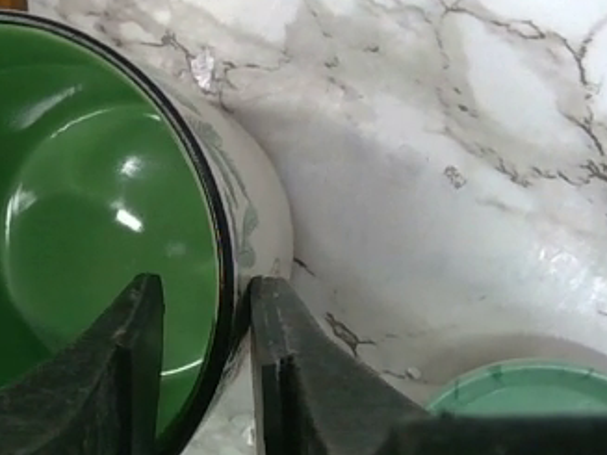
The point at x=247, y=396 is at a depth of 25.0 centimetres.
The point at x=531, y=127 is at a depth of 22.4 centimetres.
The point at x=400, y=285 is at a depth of 23.6 centimetres.
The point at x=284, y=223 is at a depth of 22.4 centimetres.
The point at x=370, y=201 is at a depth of 23.6 centimetres.
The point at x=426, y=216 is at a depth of 23.2 centimetres.
